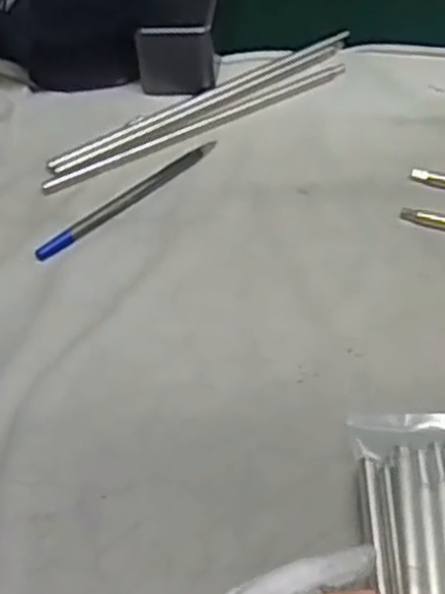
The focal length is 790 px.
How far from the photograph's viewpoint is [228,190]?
50.3cm

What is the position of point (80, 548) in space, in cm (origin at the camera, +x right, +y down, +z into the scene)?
(-6.5, 11.6, 35.3)

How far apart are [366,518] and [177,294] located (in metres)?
0.176

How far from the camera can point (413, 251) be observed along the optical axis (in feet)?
1.493

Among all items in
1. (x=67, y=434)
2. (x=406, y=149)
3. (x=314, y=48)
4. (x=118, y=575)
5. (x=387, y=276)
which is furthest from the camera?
(x=314, y=48)

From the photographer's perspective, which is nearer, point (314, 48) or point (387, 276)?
point (387, 276)

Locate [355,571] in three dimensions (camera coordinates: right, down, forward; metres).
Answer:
(0.048, 0.099, 0.276)

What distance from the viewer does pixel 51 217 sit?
49.7 centimetres

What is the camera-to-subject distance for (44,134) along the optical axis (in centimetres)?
54.5

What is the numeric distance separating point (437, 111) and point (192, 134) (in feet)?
0.537

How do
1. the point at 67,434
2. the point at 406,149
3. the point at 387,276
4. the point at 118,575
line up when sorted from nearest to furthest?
the point at 118,575, the point at 67,434, the point at 387,276, the point at 406,149

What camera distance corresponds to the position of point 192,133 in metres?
0.539

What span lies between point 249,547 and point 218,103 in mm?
327

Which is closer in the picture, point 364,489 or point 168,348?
point 364,489

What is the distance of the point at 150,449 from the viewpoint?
0.386 meters

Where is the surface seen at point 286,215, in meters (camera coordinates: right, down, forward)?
(0.039, -0.049, 0.484)

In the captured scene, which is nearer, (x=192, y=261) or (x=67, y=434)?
(x=67, y=434)

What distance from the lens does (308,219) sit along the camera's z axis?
481 mm

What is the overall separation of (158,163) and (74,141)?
0.064m

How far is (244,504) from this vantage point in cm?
35.9

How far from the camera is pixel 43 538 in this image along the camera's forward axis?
358 millimetres

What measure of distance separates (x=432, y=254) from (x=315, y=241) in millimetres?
67
